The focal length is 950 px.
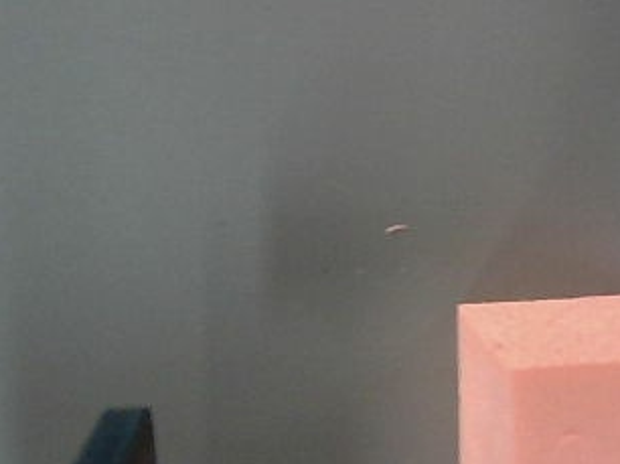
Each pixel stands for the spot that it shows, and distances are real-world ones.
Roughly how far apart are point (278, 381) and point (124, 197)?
0.201 ft

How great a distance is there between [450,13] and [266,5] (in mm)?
46

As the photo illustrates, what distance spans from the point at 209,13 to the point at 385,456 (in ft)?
0.403

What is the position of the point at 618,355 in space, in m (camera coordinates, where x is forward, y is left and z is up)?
(0.190, -0.063, -0.025)

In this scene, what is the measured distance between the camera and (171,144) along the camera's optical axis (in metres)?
0.239

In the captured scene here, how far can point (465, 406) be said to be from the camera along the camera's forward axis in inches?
9.38

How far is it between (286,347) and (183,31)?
84 millimetres

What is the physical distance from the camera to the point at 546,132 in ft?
0.787

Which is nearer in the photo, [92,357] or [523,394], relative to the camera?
[523,394]

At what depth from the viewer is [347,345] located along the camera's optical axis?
247mm

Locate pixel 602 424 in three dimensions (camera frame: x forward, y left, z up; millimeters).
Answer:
(186, -58, -38)

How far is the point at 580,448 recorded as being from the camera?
7.36 inches

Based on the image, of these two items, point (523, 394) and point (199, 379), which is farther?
point (199, 379)

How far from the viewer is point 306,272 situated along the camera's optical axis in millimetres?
244

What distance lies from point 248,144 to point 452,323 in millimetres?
70

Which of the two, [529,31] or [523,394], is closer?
[523,394]

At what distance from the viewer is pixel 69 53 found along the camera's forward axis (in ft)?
0.775

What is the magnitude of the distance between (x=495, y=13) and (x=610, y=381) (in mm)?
100

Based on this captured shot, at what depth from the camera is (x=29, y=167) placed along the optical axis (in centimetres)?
24.0

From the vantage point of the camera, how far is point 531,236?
0.243 m

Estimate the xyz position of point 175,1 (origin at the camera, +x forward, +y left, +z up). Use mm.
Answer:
(235, 33, 57)
